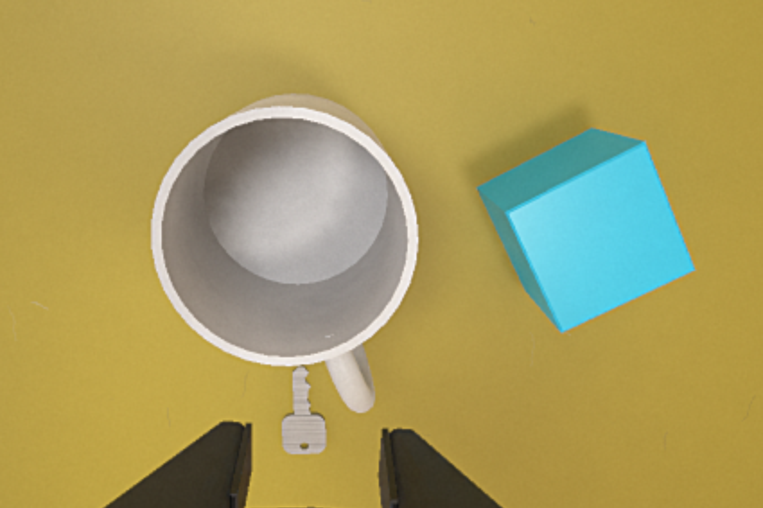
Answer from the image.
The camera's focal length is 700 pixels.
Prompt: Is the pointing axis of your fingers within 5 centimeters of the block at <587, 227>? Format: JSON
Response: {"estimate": false}

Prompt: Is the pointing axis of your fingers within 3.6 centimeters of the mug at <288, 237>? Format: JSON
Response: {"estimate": true}

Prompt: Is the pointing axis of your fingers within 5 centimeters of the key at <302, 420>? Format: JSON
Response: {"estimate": false}

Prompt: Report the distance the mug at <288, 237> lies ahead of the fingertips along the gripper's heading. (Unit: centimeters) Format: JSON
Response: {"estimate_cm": 16.1}

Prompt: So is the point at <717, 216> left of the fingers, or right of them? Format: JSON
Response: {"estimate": "right"}

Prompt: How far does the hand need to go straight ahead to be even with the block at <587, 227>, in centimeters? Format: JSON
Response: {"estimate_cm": 11.6}

